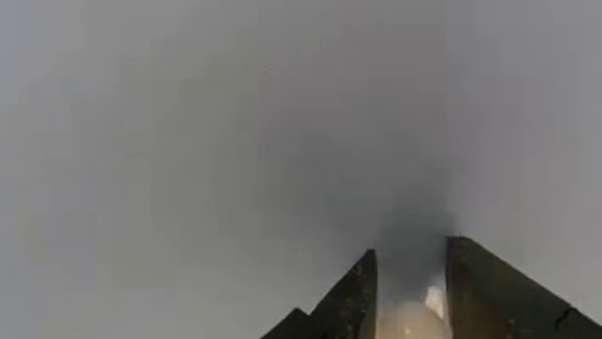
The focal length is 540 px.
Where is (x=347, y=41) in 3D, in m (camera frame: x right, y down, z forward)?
(0.009, -0.025, 0.106)

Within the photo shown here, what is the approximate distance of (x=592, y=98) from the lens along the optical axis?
0.108 m

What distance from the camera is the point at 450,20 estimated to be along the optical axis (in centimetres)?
10.4

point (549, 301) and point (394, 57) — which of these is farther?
point (394, 57)

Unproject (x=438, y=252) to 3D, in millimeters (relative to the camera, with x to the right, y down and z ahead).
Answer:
(31, 19, 119)

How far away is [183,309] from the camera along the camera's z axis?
0.125m

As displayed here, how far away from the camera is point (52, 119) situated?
0.112 metres

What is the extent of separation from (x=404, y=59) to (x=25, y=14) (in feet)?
0.238

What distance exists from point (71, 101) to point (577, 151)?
10.5 cm

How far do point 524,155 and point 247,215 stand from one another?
0.060 m

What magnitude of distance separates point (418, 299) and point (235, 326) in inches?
1.68

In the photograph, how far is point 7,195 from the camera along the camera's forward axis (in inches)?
4.63

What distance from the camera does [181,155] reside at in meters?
0.114

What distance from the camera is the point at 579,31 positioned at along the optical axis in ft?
0.340

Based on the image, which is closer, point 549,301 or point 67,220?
point 549,301

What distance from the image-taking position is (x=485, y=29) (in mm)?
104

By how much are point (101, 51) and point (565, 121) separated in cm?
9.5

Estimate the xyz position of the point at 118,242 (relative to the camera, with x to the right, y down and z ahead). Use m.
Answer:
(-0.039, 0.016, 0.121)

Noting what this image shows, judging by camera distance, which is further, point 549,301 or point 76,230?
point 76,230

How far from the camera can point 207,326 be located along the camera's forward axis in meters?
0.127
